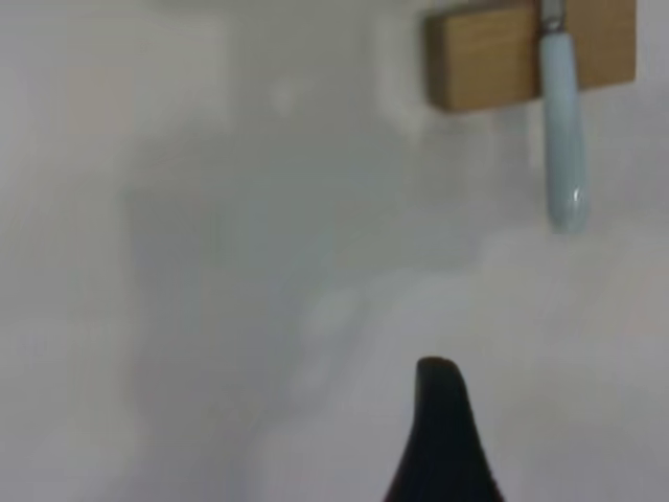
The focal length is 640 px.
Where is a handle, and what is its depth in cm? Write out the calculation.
Position in the image: (566, 149)
Endpoints: (546, 133), (581, 131)
Span in the image = sqrt((581 - 546)^2 + (133 - 131)^2) = 35 px
Physical span: about 1.1 cm
Depth = focal length * physical span / span in the image = 640 * 1.1 / 35 = 20.1 cm
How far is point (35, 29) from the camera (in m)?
0.216
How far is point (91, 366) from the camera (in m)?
0.251
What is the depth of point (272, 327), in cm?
25.3
